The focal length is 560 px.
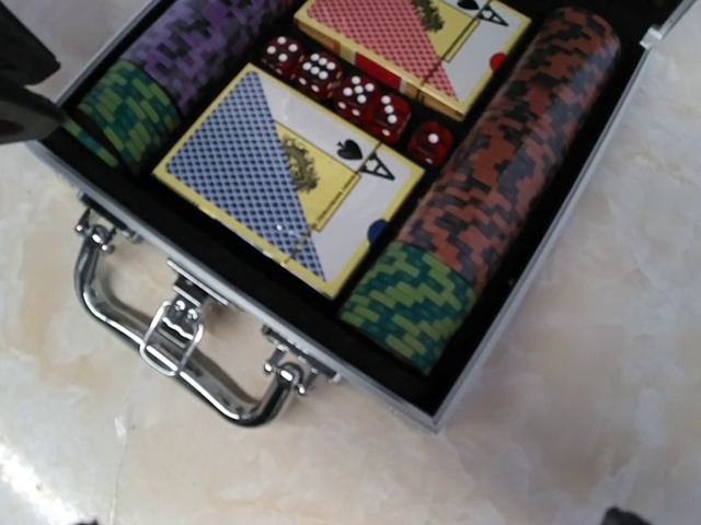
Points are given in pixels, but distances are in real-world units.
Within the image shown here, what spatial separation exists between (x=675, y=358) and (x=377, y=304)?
0.146 metres

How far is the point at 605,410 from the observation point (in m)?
0.221

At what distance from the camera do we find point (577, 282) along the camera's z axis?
236 mm

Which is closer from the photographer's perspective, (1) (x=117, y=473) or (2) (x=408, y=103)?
(1) (x=117, y=473)

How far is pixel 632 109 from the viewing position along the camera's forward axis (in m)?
0.261

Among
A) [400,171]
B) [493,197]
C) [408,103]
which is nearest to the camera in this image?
[493,197]

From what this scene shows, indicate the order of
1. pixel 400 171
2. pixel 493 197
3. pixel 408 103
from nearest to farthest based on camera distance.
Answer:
1. pixel 493 197
2. pixel 400 171
3. pixel 408 103

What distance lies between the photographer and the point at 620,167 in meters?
0.251

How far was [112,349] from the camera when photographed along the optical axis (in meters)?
0.224

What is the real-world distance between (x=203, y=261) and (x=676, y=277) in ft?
0.686

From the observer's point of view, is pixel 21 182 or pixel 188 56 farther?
pixel 21 182

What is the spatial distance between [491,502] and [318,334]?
10.0 cm

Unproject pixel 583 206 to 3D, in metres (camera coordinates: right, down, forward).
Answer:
(0.110, -0.026, 0.246)

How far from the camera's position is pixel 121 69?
8.29 inches

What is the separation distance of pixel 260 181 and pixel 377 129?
57 millimetres

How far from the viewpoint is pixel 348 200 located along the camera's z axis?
0.709ft

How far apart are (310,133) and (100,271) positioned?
0.357ft

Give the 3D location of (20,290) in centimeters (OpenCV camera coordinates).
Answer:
(-14.6, 1.2, 23.0)

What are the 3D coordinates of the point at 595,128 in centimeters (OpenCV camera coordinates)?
(10.5, -5.7, 22.1)

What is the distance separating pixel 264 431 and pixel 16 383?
0.364 feet

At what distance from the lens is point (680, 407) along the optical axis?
0.221 metres

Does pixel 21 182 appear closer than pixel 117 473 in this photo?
No

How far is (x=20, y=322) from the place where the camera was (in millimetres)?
226
